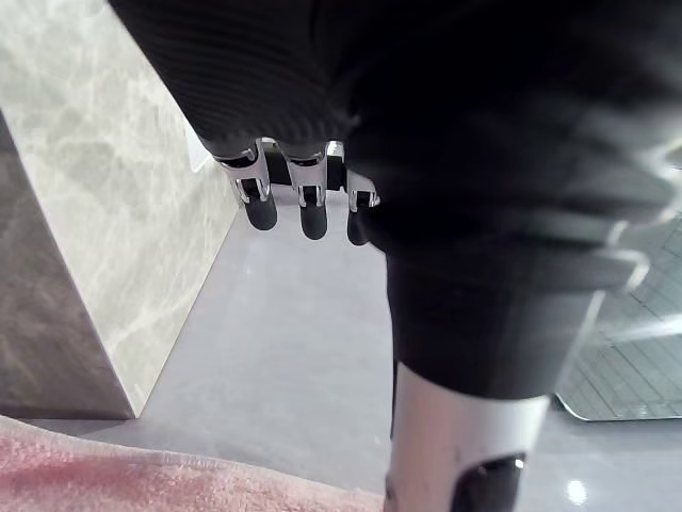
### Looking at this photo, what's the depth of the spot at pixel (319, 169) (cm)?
13.2 cm

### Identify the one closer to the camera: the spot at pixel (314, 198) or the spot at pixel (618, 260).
The spot at pixel (618, 260)

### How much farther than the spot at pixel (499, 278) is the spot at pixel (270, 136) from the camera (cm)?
4.4 cm

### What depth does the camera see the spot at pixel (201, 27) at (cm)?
5.7 cm

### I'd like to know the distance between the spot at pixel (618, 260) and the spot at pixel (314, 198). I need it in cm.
13.3 cm

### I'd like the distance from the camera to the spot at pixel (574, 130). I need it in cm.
4.1 cm

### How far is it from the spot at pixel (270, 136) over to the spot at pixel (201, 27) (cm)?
3.6 cm

